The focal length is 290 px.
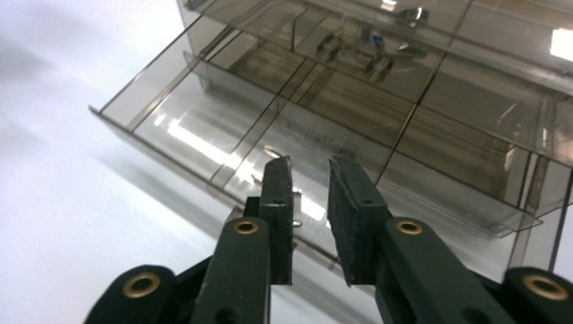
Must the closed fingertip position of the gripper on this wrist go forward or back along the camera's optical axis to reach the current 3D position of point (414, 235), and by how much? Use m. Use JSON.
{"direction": "back", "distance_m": 0.045}

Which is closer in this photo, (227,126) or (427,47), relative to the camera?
(427,47)

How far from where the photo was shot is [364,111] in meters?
0.228

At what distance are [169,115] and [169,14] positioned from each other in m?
0.137

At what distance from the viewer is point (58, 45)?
0.270 metres

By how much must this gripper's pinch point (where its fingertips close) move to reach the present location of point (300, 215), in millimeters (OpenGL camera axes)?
(0, -27, -74)

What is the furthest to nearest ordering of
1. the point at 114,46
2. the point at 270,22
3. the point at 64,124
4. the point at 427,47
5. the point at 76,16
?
the point at 76,16
the point at 114,46
the point at 64,124
the point at 270,22
the point at 427,47

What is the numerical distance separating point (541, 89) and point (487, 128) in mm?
26

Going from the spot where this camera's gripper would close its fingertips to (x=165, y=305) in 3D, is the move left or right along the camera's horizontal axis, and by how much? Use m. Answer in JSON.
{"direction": "left", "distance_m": 0.030}

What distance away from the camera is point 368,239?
2.99 inches

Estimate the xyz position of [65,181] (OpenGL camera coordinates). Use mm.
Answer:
(-149, -13, -197)

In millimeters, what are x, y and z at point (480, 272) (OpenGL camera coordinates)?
(112, -64, -169)

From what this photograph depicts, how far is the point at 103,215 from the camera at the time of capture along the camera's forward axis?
0.185 meters

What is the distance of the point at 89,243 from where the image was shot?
17.5cm

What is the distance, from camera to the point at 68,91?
9.45 inches

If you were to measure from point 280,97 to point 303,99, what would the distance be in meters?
0.045

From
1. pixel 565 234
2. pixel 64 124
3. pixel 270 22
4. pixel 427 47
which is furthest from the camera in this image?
pixel 64 124

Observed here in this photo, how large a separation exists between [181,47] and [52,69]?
0.152 metres

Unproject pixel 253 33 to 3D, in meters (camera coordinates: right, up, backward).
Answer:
(-0.018, 0.072, -0.164)

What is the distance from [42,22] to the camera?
0.945 ft

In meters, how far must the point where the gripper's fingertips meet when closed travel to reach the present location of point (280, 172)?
0.021

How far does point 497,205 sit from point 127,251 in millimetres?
212

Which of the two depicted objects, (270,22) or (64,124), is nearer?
(270,22)

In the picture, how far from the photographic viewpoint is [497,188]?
0.633 feet

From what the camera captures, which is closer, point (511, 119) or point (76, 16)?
point (511, 119)

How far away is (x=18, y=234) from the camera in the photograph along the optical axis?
177 millimetres

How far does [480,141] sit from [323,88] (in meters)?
0.123
